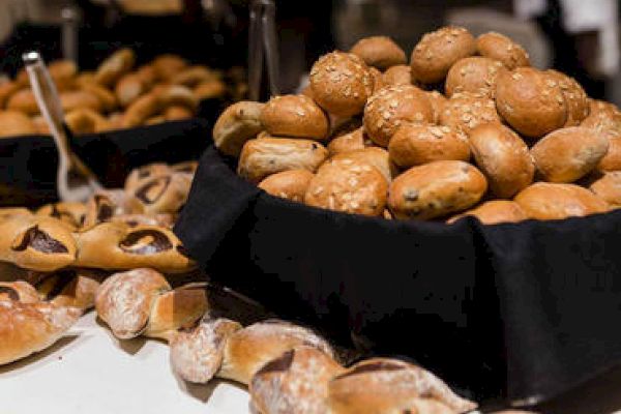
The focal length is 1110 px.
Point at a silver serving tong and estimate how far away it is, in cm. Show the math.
Location: (61, 134)
Opposite edges: (30, 52), (83, 201)
Size in pixels = sqrt((83 - 30)^2 + (201 - 52)^2) = 158 px
Physical size: about 17.0 cm
Distance = focal length * physical size / size in pixels = 1110 * 17.0 / 158 = 119.4 cm
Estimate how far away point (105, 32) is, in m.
1.572
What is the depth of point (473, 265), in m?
0.823
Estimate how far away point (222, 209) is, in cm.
90.4
